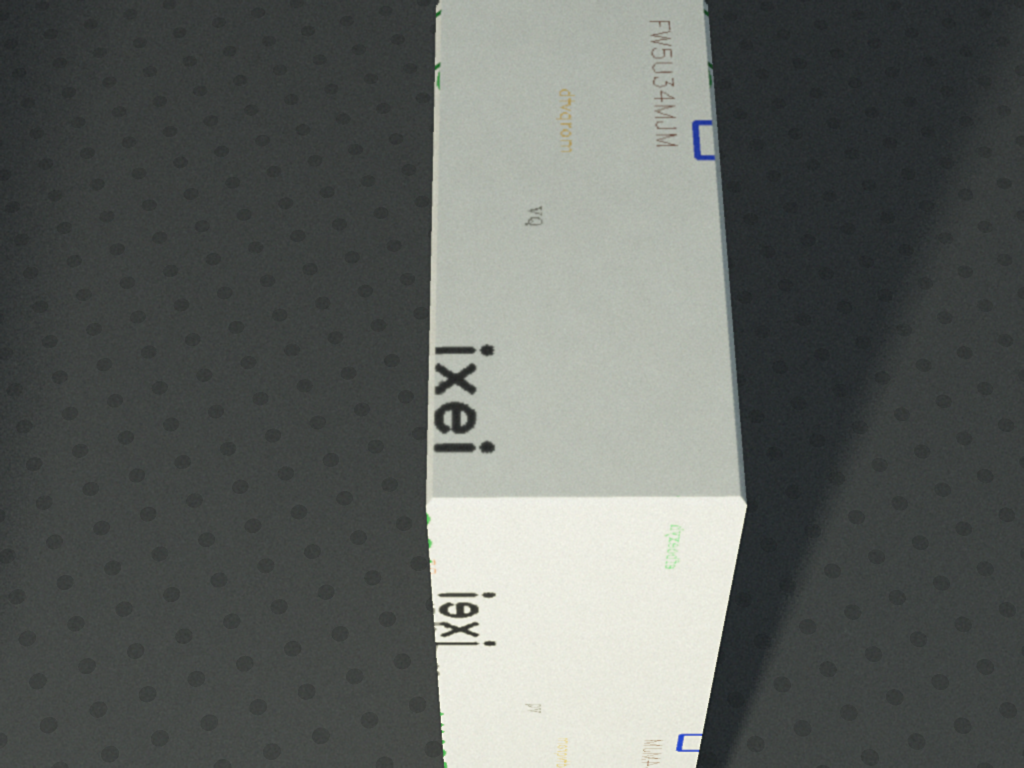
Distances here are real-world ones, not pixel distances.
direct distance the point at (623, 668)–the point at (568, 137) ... 78 millimetres
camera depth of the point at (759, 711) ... 427 millimetres
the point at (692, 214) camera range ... 286 millimetres
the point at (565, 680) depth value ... 306 millimetres
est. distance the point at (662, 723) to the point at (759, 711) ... 113 millimetres
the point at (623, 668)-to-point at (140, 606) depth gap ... 138 millimetres
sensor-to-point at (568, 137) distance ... 294 millimetres
